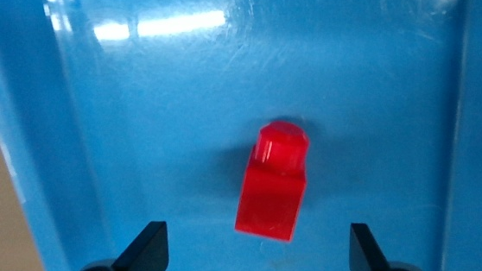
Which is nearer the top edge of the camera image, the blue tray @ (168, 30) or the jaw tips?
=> The blue tray @ (168, 30)
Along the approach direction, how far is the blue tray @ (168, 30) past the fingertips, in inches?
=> Approx. 0.7 in
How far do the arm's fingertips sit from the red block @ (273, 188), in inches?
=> Approx. 1.1 in
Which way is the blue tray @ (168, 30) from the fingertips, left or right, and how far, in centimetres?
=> Left: 4.7 cm
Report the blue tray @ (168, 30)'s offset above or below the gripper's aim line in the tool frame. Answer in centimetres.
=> Up: 10.7 cm
